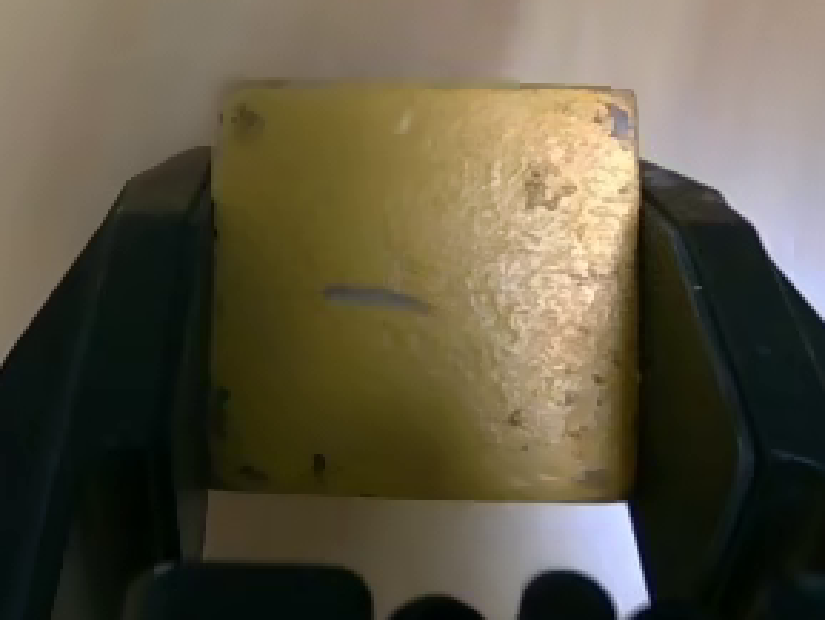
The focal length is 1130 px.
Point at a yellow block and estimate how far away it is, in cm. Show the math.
Pixel: (423, 292)
Edges: (423, 84), (423, 498)
Size in the image = 498 − 84 = 414 px
True size ≈ 3.9 cm
Depth = focal length × true size / size in the image = 1130 × 3.9 / 414 = 10.6 cm
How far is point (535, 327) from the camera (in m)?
0.106
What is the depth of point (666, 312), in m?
0.100
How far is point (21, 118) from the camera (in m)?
0.199
